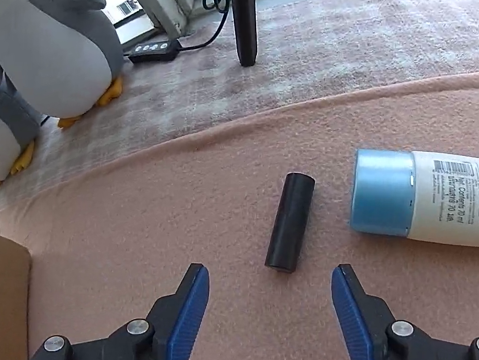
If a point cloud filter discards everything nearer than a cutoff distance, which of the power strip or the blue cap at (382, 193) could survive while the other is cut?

the power strip

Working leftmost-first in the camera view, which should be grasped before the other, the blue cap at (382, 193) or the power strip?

the power strip

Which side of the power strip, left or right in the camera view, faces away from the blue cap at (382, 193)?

left

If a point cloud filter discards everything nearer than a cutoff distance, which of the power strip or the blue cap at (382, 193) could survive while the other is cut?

the power strip

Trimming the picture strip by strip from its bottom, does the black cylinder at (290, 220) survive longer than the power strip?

no

